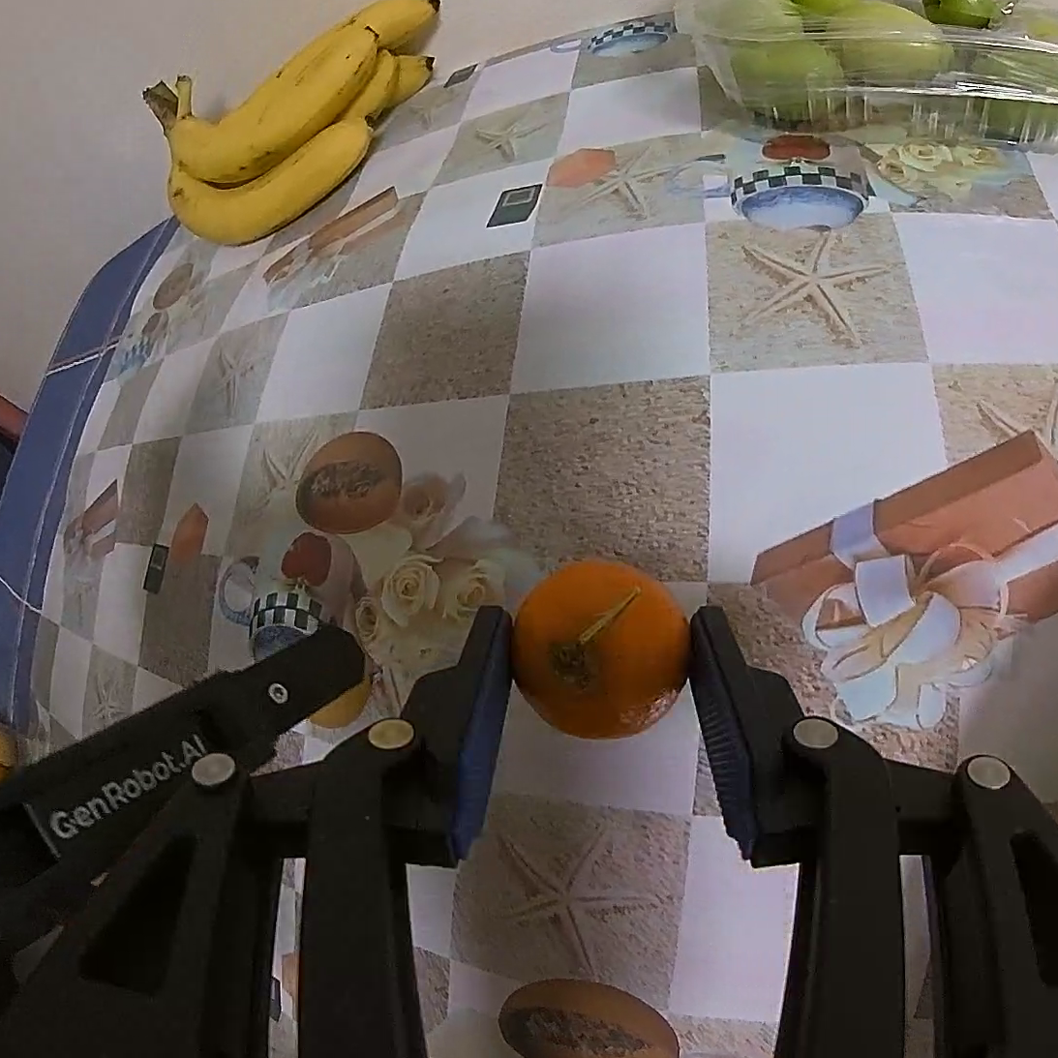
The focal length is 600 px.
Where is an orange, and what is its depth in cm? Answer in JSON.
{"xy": [599, 637], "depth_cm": 10.4}
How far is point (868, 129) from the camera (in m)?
0.189
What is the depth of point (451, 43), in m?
0.300
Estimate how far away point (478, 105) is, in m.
0.285
